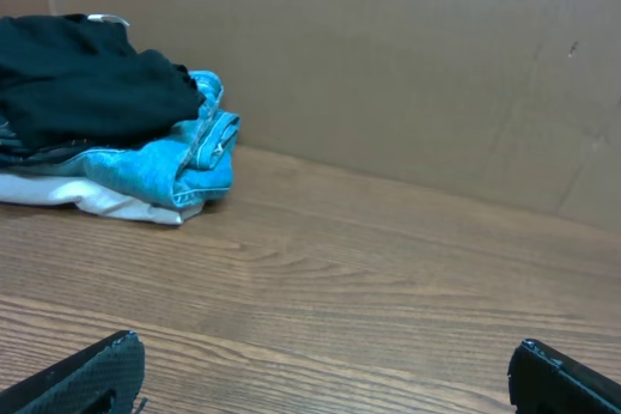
the fabric @ (78, 90) ahead of fingertips along the tool axis:
292 mm
finger alignment to the fabric @ (78, 90):
Left 228 mm, then up 21 mm
